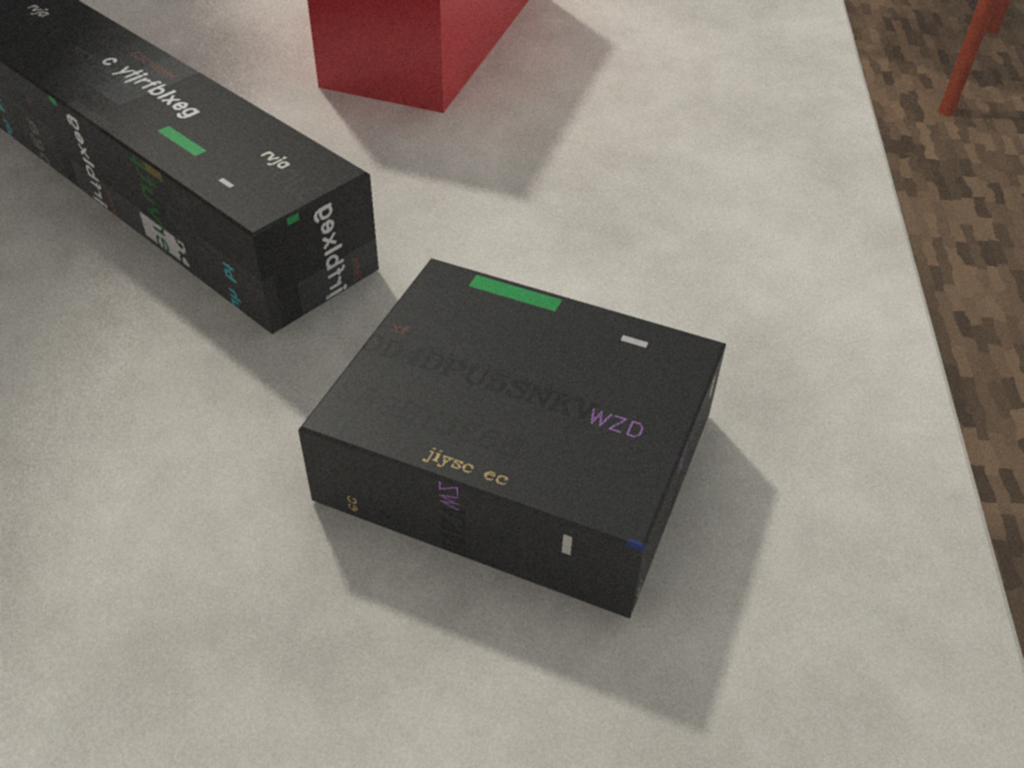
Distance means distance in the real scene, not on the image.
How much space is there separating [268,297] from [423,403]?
2.89 inches

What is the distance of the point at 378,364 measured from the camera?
0.247 meters

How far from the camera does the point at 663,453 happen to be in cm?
22.9

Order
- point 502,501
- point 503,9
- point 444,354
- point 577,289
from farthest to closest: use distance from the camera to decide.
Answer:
point 503,9, point 577,289, point 444,354, point 502,501

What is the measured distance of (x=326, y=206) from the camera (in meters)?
0.284

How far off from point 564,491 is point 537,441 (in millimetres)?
16

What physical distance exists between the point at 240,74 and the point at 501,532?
25.8 cm

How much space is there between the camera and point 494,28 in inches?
16.42

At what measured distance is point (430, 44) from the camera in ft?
1.199

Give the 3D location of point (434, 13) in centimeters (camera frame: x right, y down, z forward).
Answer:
(-2.8, -13.2, 35.6)

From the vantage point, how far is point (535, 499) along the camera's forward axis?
219 millimetres

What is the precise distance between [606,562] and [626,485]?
0.058 feet

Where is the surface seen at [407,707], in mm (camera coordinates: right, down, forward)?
(-22, 70, 215)

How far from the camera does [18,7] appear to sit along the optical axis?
357mm

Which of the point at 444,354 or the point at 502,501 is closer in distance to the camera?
the point at 502,501

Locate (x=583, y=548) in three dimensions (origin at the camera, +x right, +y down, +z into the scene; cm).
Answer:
(1.6, 3.6, 21.9)

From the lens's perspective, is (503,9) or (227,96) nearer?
(227,96)

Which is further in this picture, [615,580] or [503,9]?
[503,9]

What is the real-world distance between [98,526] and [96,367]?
0.058 m

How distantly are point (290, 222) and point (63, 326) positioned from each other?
0.079 meters

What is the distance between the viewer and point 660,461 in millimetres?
228

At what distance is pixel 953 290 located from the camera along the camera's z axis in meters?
1.460

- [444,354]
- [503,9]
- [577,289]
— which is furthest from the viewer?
[503,9]
